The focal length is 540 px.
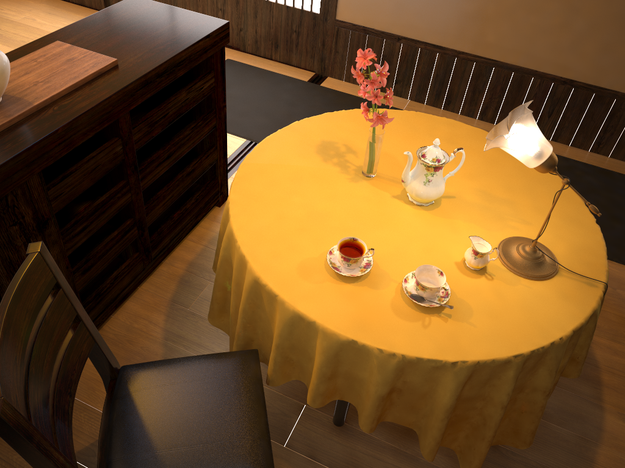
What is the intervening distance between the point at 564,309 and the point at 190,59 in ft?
5.23

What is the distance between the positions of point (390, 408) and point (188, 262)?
130cm

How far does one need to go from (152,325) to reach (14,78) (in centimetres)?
108

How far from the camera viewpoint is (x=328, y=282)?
160cm

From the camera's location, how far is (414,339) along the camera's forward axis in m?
1.47

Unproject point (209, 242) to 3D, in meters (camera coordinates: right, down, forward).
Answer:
(-0.51, 0.12, 2.66)

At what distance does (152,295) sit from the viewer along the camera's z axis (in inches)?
93.8

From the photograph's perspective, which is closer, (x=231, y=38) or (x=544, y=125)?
(x=544, y=125)

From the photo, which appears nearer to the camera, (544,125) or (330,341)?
(330,341)

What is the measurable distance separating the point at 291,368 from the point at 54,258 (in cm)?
86

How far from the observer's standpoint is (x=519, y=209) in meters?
1.94

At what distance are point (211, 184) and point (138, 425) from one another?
1433 mm

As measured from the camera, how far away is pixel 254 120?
139 inches

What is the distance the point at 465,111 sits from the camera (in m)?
3.79

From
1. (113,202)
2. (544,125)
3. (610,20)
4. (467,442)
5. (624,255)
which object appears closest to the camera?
(467,442)

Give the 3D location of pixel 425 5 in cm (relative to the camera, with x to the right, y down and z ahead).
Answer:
(73, -138, 348)

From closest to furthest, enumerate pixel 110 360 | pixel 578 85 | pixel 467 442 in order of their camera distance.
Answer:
pixel 110 360 < pixel 467 442 < pixel 578 85

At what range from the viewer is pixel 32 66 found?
1813 mm

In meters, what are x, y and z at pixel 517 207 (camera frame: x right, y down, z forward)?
(0.74, -0.04, 1.95)

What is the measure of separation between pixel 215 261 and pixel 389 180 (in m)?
0.72

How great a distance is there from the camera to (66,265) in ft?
6.11

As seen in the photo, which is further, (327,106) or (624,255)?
(327,106)

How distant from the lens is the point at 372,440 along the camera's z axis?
77.7 inches
